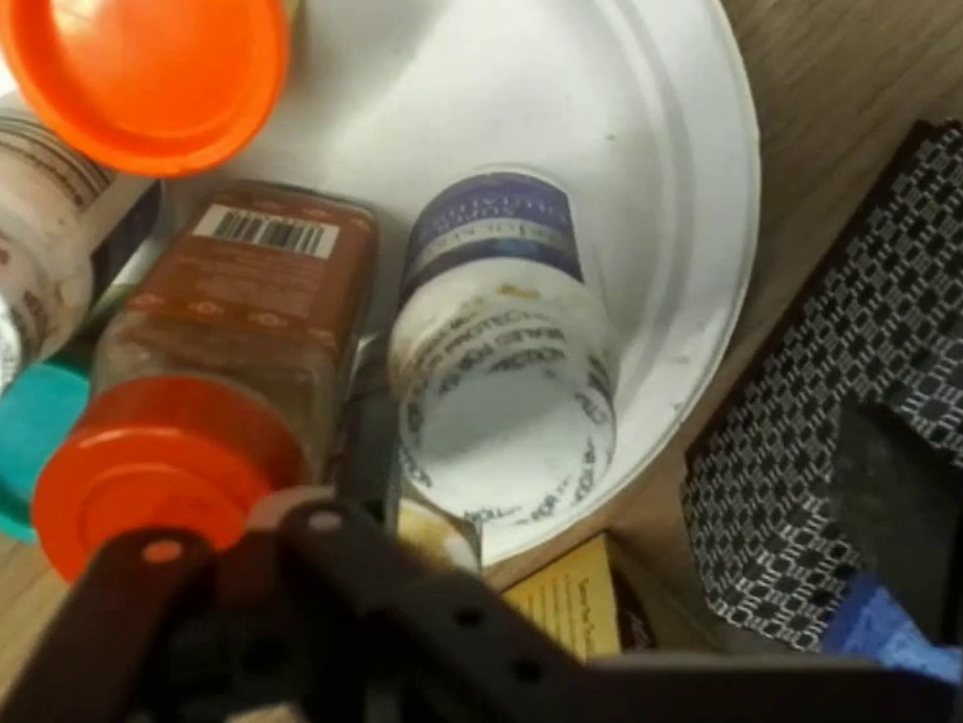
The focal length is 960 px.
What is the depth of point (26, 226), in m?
0.17
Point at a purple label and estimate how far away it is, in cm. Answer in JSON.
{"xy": [495, 224], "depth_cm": 19.9}
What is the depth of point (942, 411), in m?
0.19
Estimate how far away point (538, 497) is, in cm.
18.2
